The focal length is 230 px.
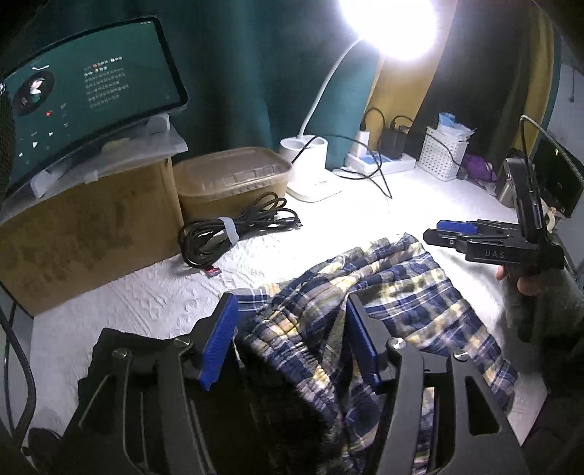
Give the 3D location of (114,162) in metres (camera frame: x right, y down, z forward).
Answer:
(-0.136, -0.062, 0.124)

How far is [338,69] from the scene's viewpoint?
23.8cm

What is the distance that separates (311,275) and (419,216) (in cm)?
29.0

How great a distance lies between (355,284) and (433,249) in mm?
210

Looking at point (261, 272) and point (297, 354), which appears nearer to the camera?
point (297, 354)

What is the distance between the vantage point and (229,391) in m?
0.132

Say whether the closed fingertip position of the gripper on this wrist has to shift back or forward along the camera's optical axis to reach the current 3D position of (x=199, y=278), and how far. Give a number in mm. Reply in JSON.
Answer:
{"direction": "forward", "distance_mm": 89}

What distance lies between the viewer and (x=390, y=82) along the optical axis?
33.1 centimetres

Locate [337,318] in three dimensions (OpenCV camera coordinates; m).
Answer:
(0.026, 0.042, 0.120)

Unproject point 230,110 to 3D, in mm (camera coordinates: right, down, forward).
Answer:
(-87, -192, 277)

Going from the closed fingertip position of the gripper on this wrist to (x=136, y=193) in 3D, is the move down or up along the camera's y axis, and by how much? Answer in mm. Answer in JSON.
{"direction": "up", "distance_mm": 79}

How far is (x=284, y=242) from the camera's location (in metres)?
0.270

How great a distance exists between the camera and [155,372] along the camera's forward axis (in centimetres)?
6.0

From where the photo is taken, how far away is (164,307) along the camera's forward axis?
0.190 metres

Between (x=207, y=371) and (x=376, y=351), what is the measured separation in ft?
0.203

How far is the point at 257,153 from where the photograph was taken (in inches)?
12.60

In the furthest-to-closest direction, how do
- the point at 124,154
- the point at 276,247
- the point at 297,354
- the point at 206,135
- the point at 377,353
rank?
the point at 206,135, the point at 276,247, the point at 124,154, the point at 297,354, the point at 377,353

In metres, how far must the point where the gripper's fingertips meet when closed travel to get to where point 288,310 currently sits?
0.014

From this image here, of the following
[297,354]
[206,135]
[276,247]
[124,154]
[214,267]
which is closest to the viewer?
[297,354]

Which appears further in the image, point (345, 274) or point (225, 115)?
point (225, 115)

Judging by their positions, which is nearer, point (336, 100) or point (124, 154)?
point (124, 154)

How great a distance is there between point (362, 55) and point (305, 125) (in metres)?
0.148

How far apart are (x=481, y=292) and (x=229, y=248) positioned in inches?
13.57

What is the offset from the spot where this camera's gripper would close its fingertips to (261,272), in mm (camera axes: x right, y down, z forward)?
(-31, -5, 106)

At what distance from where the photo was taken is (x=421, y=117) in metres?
0.415

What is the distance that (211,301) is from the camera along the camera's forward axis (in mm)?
203

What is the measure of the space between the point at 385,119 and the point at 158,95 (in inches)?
16.96
